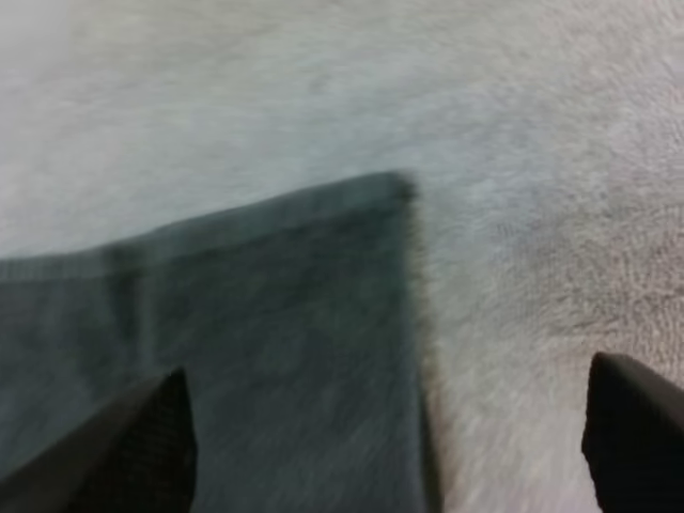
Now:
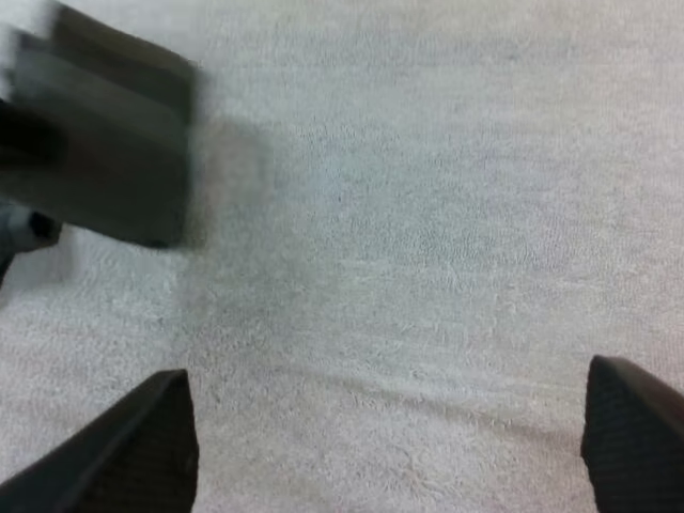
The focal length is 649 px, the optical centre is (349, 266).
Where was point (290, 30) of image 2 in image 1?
[63, 41]
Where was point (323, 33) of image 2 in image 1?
[101, 28]
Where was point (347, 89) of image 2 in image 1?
[151, 101]
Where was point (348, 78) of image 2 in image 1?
[148, 84]
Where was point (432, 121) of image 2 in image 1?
[271, 111]
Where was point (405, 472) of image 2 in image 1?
out of view
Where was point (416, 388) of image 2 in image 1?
out of view
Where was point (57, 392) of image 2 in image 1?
out of view
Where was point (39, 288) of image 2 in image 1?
out of view
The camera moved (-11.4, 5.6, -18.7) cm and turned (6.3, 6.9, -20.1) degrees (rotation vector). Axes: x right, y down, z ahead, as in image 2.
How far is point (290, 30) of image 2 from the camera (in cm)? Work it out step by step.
Match in image 1: (63, 41)
Lens distortion: small
Corrected for the turn = (63, 41) rotated by (-6.3, -6.9, 20.1) degrees = (66, 9)
Parallax in x = 66 − 290 = -224 px
Pixels from centre = 66 − 349 = -283 px
Depth = (focal length × move right − pixels from centre × move ahead) / parallax = (649 × (-11.4) − (-283) × (-18.7)) / (-224) = (-7398.6 − 5292.1) / (-224) = -12690.7 / (-224) = 56.7 cm
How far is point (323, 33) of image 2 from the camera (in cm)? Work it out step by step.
Match in image 1: (101, 28)
Lens distortion: small
Corrected for the turn = (101, 28) rotated by (-6.3, -6.9, 20.1) degrees = (108, 13)
Parallax in x = 108 − 323 = -215 px
Pixels from centre = 108 − 349 = -241 px
Depth = (focal length × move right − pixels from centre × move ahead) / parallax = (649 × (-11.4) − (-241) × (-18.7)) / (-215) = (-7398.6 − 4506.7) / (-215) = -11905.3 / (-215) = 55.4 cm
